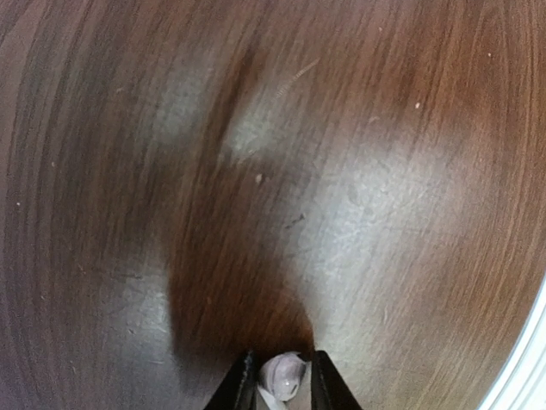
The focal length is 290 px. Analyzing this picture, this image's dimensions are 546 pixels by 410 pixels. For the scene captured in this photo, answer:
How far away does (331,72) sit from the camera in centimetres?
8.5

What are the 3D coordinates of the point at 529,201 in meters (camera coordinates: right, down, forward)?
(0.121, -0.003, 0.100)

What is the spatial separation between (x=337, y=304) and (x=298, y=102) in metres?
0.068

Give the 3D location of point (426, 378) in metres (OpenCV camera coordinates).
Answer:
(0.071, 0.080, 0.104)

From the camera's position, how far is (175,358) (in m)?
0.091

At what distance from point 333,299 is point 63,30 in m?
0.137

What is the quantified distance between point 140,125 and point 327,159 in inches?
2.32

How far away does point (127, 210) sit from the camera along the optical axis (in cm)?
8.3

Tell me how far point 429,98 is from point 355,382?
11.3 cm

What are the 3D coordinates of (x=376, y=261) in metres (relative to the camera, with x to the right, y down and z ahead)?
(0.036, 0.019, 0.094)

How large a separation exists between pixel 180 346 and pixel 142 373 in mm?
22

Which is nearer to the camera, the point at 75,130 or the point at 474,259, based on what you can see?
the point at 75,130

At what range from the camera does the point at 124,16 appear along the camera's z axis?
0.247 ft

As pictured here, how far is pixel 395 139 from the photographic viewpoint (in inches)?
3.53

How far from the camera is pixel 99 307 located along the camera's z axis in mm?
86

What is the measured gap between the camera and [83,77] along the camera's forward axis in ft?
0.251

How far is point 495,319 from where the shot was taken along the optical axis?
105mm

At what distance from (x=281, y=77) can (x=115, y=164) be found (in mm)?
58

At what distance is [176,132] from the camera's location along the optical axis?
82 millimetres
